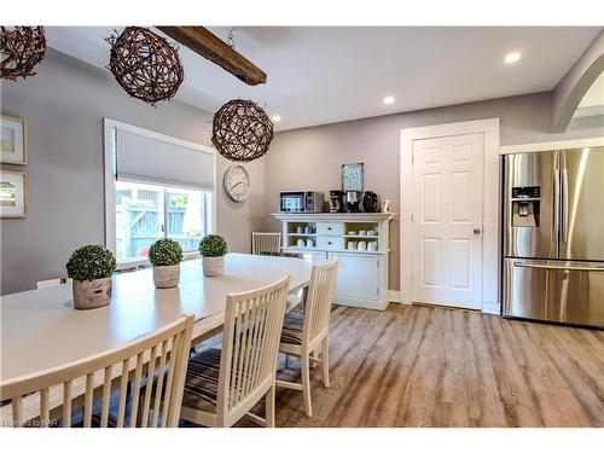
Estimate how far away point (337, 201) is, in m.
4.227
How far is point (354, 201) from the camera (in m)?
4.117
